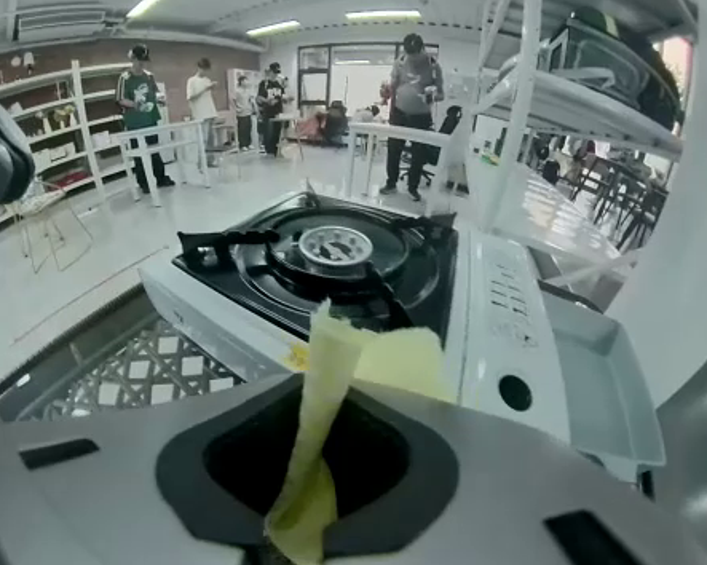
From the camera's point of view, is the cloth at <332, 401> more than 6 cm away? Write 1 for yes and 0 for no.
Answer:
1
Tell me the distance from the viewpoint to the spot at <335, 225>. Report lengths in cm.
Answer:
25.9
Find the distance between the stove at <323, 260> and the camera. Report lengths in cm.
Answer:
20.1
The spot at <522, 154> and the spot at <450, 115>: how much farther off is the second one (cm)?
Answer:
77.3
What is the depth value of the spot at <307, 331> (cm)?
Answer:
14.1
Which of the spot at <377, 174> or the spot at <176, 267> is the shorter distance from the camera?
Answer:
spot at <176, 267>
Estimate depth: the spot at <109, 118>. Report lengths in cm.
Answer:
201.2
